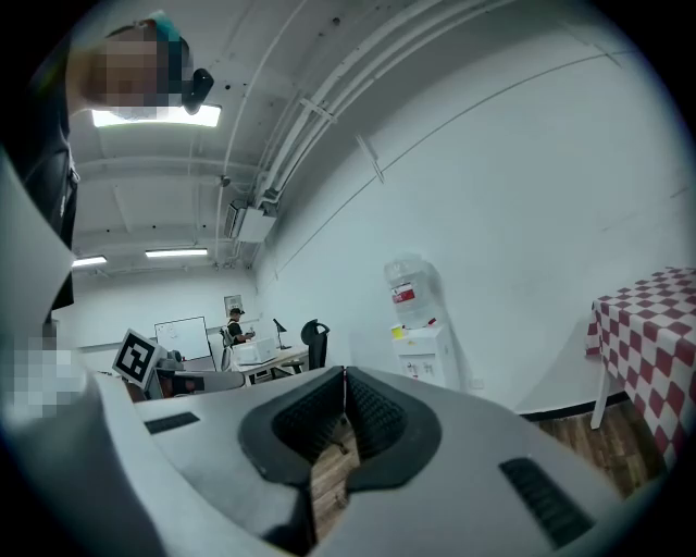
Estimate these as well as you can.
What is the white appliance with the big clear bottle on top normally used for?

Dispensing drinking water

For this image, is the camera closer to the dispenser at (x=422, y=354) or not, when compared with point (x=397, y=186)?

Yes

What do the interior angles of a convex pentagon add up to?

540 degrees

what depth is point (x=408, y=366) at

About 0.94 m

camera distance: point (x=219, y=257) less than point (x=381, y=361)?

No

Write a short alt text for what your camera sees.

A wide-angle view past dark gripper jaws into a white-walled room with people, desks and a water cooler.

Measure the straight-line distance from point (x=397, y=186) to the dispenser at (x=422, y=354).

About 1.21 m

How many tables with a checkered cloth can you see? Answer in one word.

One

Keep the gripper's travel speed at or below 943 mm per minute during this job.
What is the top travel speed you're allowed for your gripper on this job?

The gripper may travel at up to 943 mm per minute.

